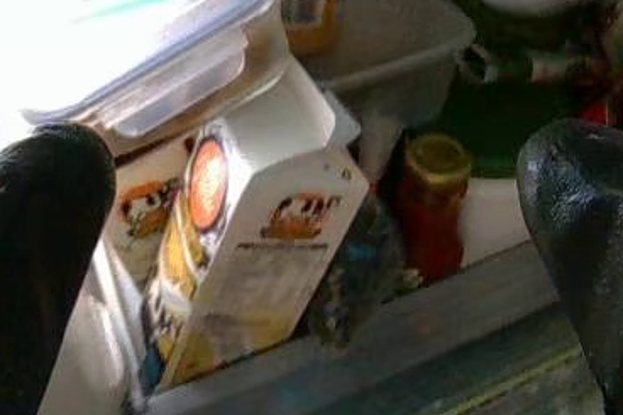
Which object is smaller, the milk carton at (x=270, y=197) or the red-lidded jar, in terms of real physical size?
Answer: red-lidded jar
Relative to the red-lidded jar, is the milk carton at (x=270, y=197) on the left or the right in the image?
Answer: left
